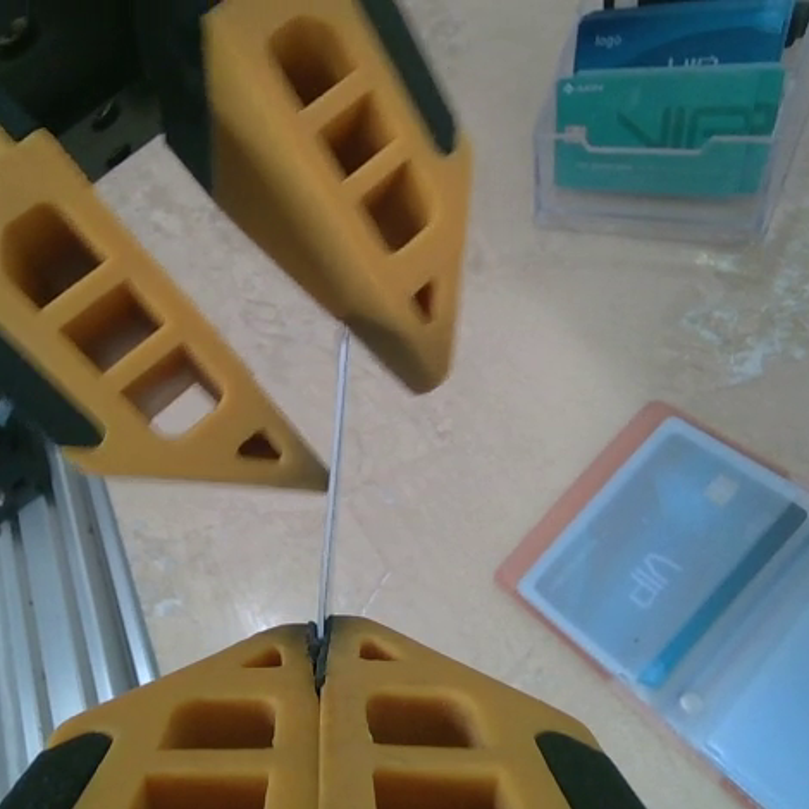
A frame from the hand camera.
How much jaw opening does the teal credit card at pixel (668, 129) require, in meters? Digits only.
0.056
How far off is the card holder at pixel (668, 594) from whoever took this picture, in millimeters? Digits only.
250
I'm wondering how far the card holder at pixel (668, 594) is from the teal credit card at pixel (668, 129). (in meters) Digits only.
0.209
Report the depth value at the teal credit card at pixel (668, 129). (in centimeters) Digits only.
31.0
